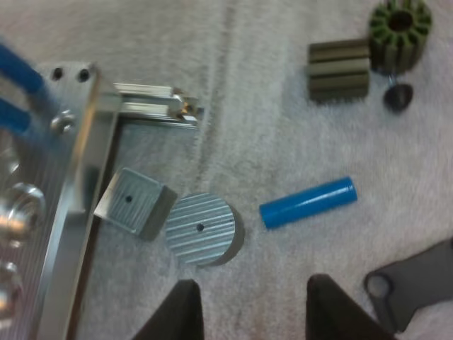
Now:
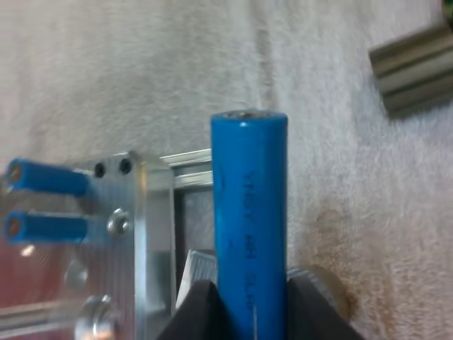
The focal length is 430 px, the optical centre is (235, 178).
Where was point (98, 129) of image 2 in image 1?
[55, 49]
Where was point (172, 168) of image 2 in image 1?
[121, 95]
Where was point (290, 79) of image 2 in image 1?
[242, 52]
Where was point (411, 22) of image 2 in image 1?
[343, 35]
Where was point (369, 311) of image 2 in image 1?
[256, 243]
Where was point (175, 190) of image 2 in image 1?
[119, 114]
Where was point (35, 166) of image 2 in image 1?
[4, 47]
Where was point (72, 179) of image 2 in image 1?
[31, 73]
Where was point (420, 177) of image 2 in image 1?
[319, 149]
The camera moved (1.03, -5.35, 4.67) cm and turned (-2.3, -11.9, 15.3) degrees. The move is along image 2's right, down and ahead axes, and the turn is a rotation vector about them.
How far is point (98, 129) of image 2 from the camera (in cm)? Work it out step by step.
Same point in image 1: (55, 49)
Lens distortion: small
Without the rotation = (55, 49) rotated by (2.3, 11.9, -15.3) degrees = (123, 78)
Parallax in y = 78 - 129 = -51 px
Pixels from centre = 78 - 178 = -100 px
Depth = (focal length * move down - pixels from centre * move ahead) / parallax = (430 * (-5.35) - (-100) * 4.67) / (-51) = (-2300.5 - (-467)) / (-51) = -1833.5 / (-51) = 36.0 cm
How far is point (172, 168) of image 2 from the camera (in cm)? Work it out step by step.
Same point in image 1: (121, 95)
Lens distortion: small
Without the rotation = (121, 95) rotated by (2.3, 11.9, -15.3) degrees = (192, 101)
Parallax in y = 101 - 168 = -67 px
Pixels from centre = 101 - 178 = -77 px
Depth = (focal length * move down - pixels from centre * move ahead) / parallax = (430 * (-5.35) - (-77) * 4.67) / (-67) = (-2300.5 - (-359.59)) / (-67) = -1940.91 / (-67) = 29.0 cm
